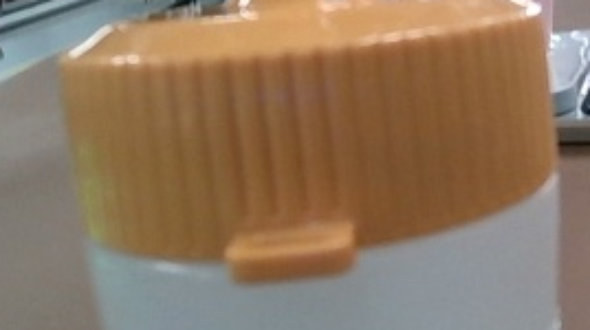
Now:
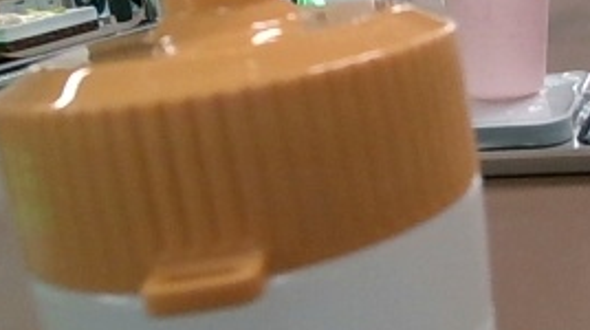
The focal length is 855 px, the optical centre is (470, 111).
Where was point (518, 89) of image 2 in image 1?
hidden
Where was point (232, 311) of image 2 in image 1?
moved
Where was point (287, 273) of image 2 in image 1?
moved
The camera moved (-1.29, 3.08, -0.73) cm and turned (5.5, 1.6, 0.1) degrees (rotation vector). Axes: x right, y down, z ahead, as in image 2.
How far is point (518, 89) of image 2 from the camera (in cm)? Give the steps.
Match in image 1: hidden, so can't triangulate
Depth ≈ 57.6 cm
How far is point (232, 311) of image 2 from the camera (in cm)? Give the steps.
Match in image 1: it moved, so can't triangulate
Depth ≈ 8.2 cm
